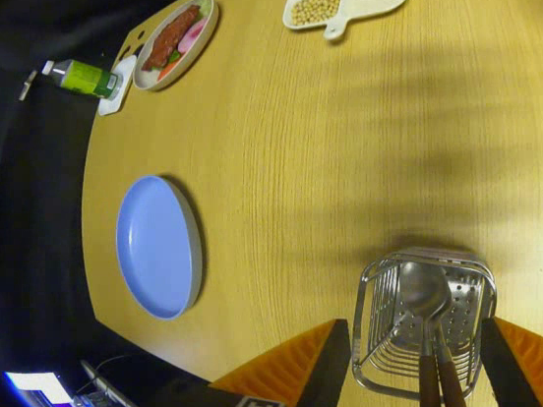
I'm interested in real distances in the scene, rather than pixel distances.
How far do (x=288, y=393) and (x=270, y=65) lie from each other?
0.37 m

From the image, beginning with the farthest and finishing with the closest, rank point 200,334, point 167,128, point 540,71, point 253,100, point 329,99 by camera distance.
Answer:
point 167,128, point 200,334, point 253,100, point 329,99, point 540,71

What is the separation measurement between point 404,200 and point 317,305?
140 millimetres

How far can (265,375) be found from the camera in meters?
0.10

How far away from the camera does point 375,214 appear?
257mm

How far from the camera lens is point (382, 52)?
0.27 m

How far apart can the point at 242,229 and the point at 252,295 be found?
0.08m

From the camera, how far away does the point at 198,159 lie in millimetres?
413

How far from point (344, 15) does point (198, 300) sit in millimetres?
416

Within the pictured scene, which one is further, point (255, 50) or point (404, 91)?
point (255, 50)

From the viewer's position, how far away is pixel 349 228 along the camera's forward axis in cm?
27.1

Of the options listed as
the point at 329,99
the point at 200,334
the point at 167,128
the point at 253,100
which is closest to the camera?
the point at 329,99

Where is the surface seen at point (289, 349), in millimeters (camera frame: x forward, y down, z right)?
(120, 67, 2)

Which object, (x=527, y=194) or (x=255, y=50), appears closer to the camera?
(x=527, y=194)

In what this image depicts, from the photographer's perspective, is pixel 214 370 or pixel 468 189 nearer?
pixel 468 189

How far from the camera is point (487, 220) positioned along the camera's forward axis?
0.20 meters

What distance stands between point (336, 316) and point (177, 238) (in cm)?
23.7

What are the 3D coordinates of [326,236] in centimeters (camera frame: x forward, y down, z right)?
(28.6, 3.4, 4.8)

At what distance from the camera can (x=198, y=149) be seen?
1.365ft

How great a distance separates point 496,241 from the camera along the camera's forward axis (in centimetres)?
19.1

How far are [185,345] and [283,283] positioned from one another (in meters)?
0.24

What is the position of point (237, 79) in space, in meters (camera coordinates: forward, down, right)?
(0.390, -0.176, -0.057)

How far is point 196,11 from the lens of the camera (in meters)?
0.48
